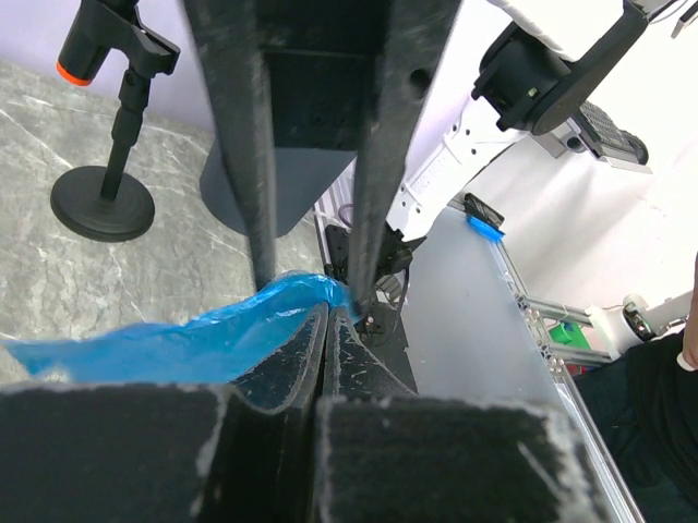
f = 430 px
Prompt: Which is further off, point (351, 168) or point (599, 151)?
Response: point (351, 168)

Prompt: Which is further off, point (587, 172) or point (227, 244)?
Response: point (587, 172)

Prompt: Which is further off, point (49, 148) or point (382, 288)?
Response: point (382, 288)

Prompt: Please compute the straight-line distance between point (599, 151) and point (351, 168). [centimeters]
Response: 44.4 centimeters

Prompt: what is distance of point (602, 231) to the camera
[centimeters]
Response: 148.7 centimeters

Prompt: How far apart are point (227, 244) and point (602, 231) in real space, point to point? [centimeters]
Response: 139.4 centimeters

